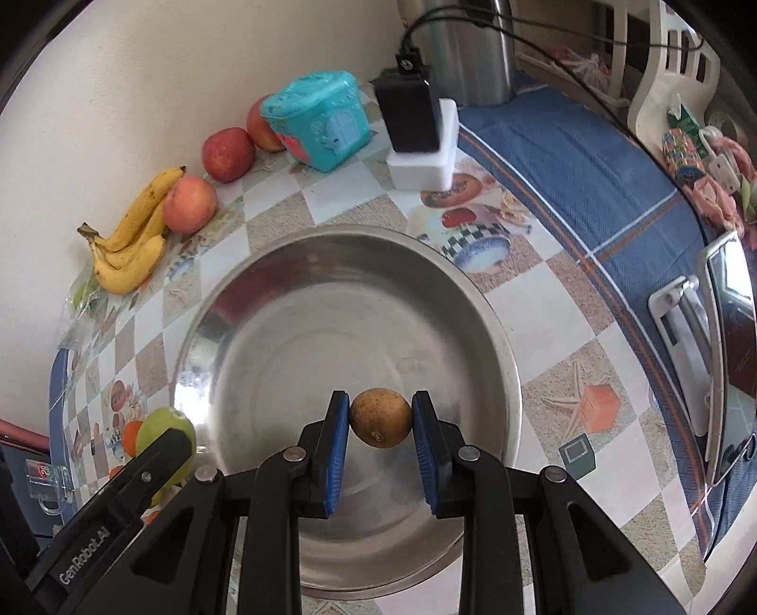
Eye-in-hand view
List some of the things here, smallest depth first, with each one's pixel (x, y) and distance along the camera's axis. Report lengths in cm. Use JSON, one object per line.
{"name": "orange cube", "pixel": [599, 405], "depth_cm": 13.1}
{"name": "black power adapter", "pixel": [407, 97], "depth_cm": 14.8}
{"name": "teal plastic container", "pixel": [321, 118], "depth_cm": 20.3}
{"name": "stainless steel basin", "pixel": [313, 313], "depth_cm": 20.5}
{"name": "red apple", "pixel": [191, 203], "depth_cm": 25.6}
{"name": "red apple", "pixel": [258, 129], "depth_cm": 26.8}
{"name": "red apple", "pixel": [227, 154], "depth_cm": 27.3}

